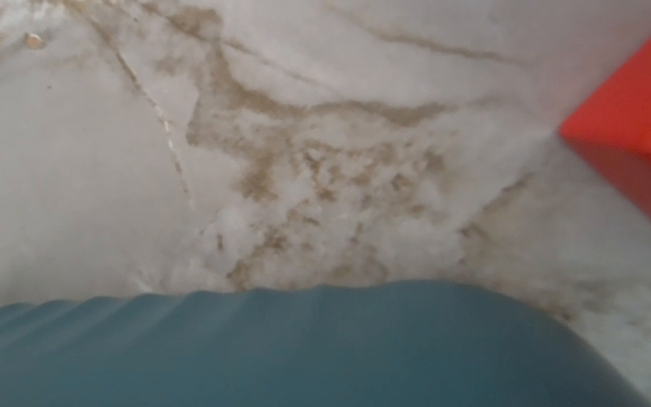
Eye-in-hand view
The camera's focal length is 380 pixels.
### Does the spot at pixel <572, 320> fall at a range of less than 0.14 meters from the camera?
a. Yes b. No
a.

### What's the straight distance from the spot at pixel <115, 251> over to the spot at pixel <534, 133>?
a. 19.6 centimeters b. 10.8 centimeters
b.

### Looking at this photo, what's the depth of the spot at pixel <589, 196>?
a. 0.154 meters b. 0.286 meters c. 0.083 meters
c.

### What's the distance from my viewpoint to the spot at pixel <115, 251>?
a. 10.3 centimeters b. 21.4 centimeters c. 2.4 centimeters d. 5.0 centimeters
a.

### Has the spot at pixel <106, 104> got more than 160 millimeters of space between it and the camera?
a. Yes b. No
b.

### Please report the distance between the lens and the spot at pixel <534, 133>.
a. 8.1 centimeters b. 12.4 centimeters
a.

